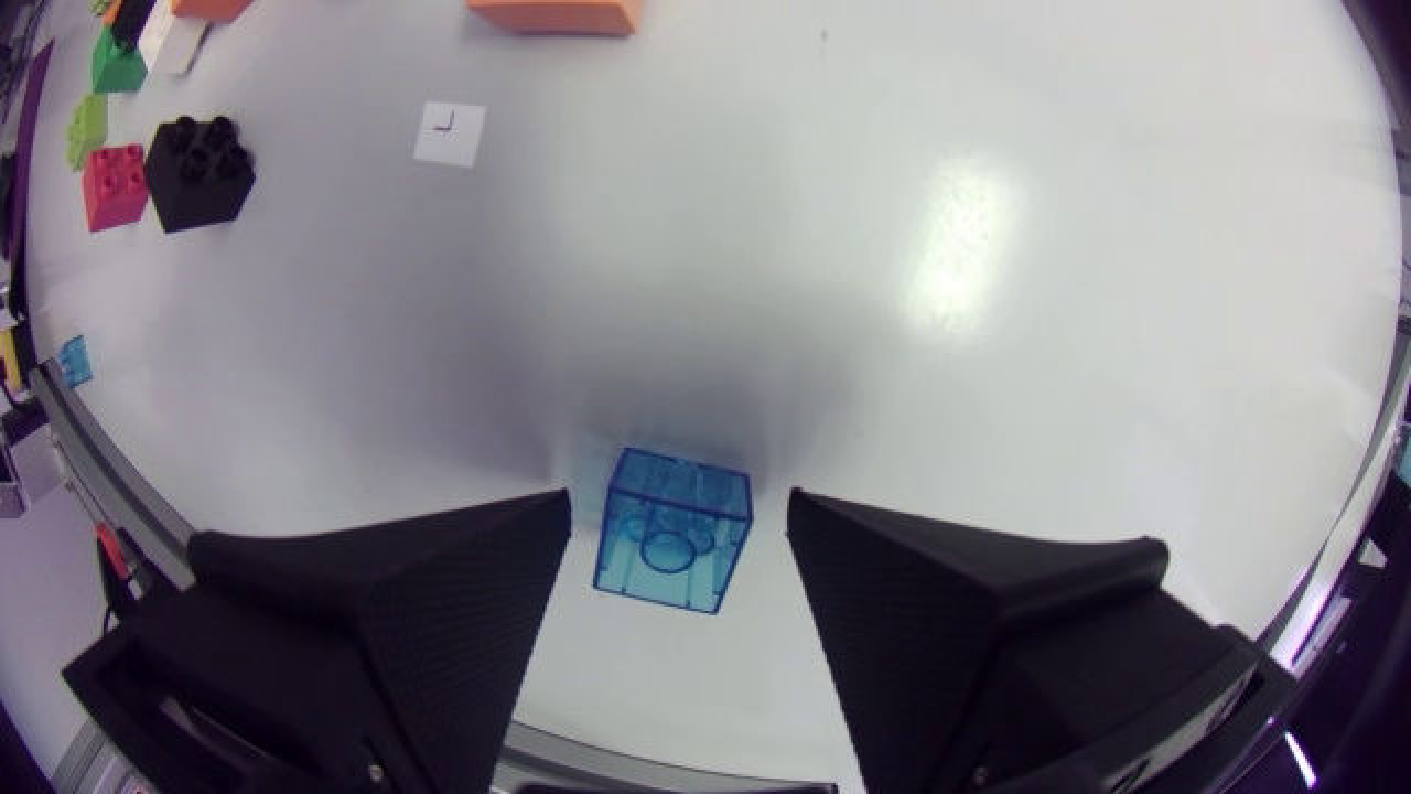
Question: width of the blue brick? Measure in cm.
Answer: 3.2 centimeters

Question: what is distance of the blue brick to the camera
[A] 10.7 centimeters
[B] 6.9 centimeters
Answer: [A]

